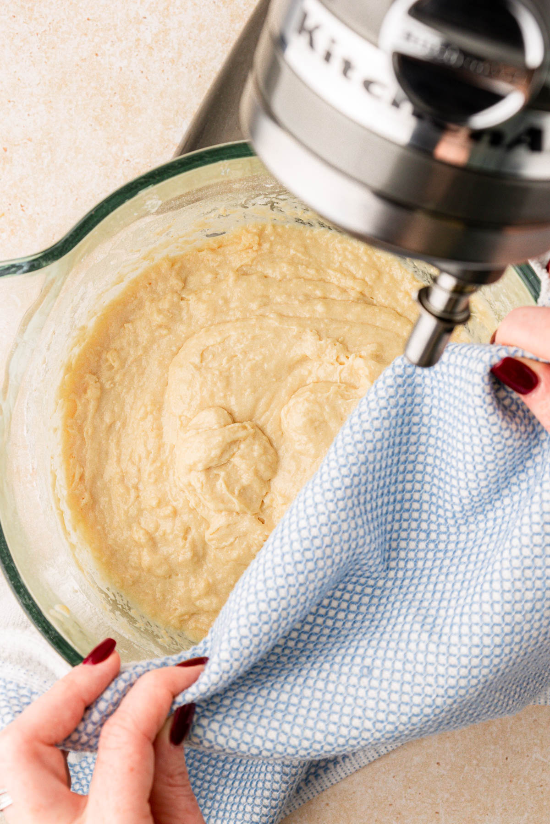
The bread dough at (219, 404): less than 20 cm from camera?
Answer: No.
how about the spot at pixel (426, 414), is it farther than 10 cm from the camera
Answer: Yes.
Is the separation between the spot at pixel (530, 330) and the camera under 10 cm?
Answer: No.
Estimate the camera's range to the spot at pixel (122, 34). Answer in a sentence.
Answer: It's about 39.9 cm away.
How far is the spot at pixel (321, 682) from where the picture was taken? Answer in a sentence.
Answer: That's 28.7 cm.
